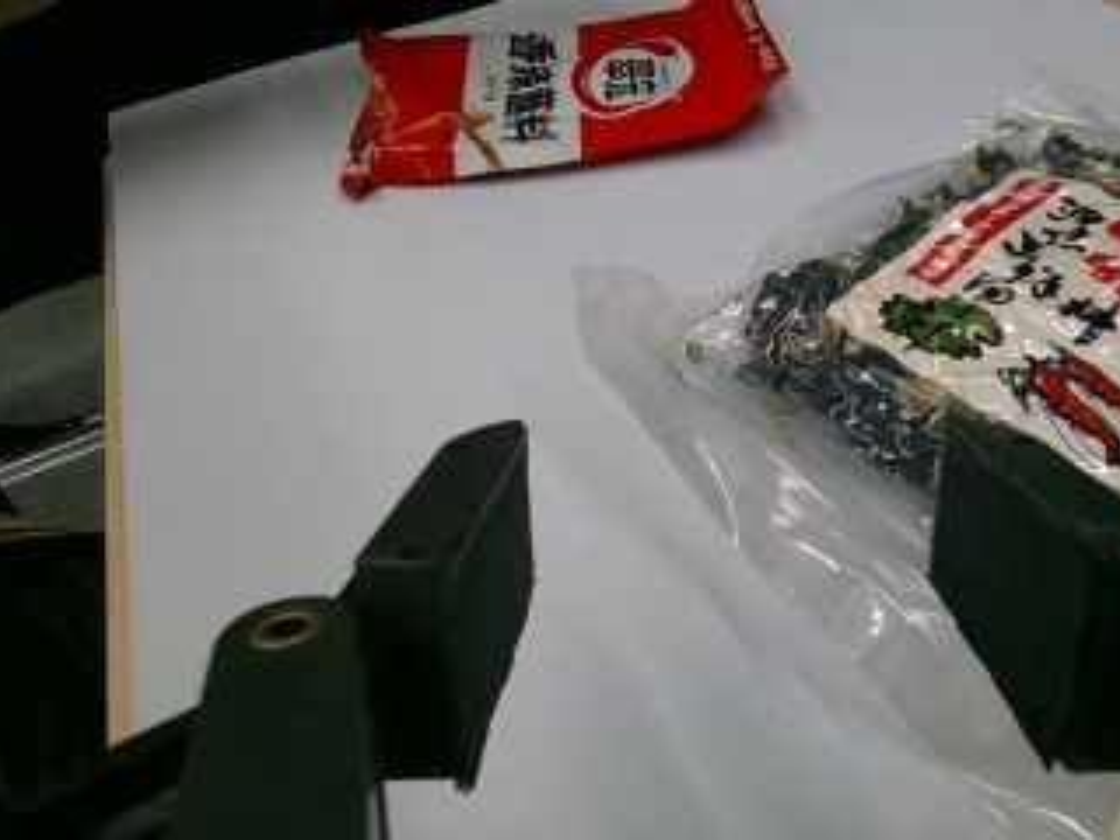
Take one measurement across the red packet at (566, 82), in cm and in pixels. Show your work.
True size ≈ 20.7 cm
Edge pixels: (358, 115), (776, 49)
Apparent size = √((776 − 358)² + (115 − 49)²) = 423 px
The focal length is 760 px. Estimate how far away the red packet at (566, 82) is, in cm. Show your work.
Depth = focal length × true size ÷ apparent size = 760 × 20.7 ÷ 423 = 37.2 cm
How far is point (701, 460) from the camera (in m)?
0.23
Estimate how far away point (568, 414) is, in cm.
24.5
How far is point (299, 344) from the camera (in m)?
0.28
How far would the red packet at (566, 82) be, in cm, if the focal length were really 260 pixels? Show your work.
Depth = focal length × true size ÷ apparent size = 260 × 20.7 ÷ 423 = 12.7 cm
